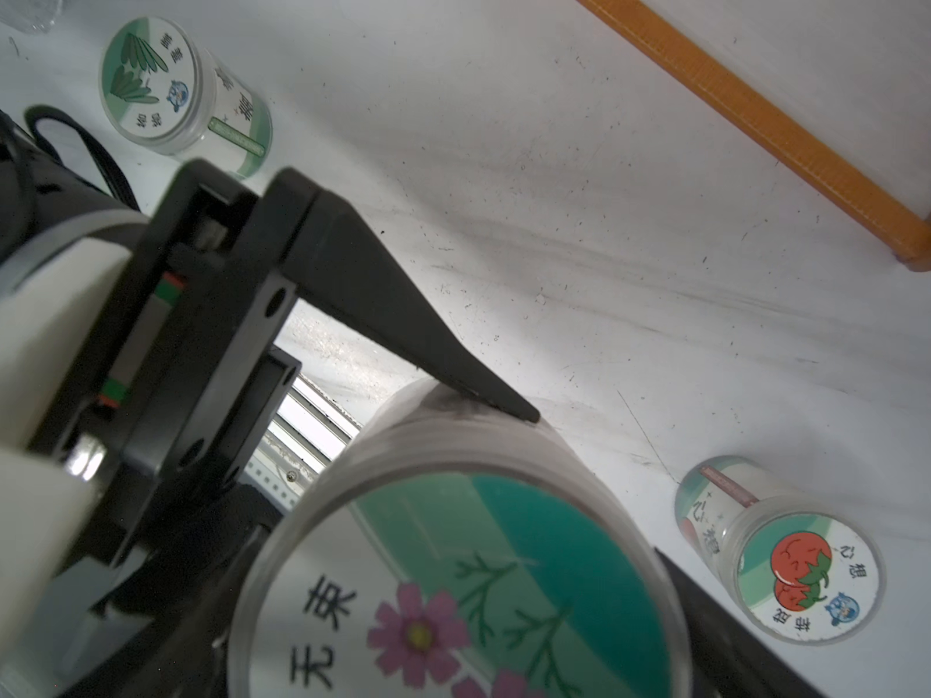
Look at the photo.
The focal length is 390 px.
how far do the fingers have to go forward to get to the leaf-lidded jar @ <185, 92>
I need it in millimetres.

253 mm.

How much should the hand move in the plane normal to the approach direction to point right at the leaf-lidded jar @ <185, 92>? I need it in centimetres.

Left 18.4 cm, then up 11.6 cm.

